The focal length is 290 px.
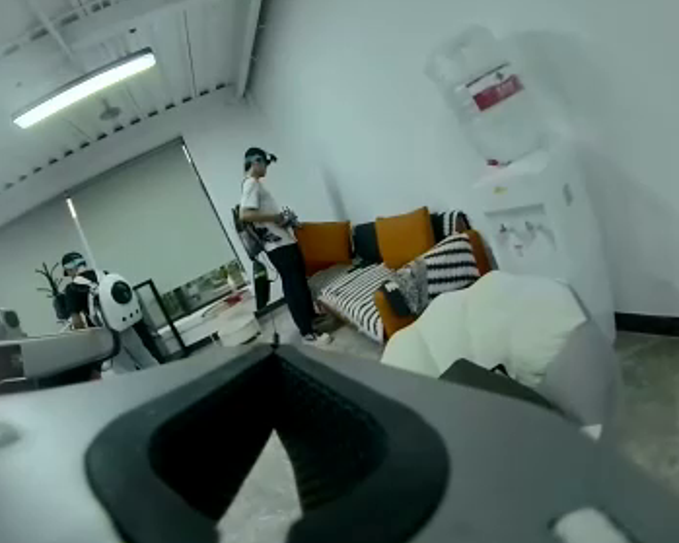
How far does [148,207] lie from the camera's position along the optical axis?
9.815 ft

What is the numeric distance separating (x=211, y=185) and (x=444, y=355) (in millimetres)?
3070

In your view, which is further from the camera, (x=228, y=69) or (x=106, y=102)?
(x=228, y=69)

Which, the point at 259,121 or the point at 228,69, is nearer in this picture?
the point at 228,69

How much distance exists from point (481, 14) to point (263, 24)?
2.075 meters

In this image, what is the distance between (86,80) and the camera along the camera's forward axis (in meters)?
1.184

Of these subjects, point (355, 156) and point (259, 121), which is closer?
point (355, 156)

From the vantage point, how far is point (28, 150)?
1769 mm

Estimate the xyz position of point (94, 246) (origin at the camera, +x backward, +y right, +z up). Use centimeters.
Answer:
(-277.9, -290.4, 16.4)

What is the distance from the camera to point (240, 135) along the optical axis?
318.6cm

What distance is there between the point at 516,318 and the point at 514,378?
208 millimetres

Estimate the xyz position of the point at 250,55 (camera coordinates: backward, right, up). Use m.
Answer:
(-2.273, -0.819, 2.103)

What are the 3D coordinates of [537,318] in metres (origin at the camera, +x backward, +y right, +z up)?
(-0.846, 0.589, -0.158)

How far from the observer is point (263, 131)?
3.279 m

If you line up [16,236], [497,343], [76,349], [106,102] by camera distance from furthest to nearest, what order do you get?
[16,236], [106,102], [497,343], [76,349]

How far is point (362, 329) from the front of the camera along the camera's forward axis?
1630 millimetres

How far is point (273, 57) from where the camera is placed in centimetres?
215.5

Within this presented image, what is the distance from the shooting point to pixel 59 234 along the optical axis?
8.431 feet

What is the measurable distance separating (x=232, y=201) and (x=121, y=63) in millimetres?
2082

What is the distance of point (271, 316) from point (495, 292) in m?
2.879

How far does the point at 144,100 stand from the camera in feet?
7.573

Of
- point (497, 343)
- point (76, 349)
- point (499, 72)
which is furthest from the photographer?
point (497, 343)

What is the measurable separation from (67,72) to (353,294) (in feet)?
8.981
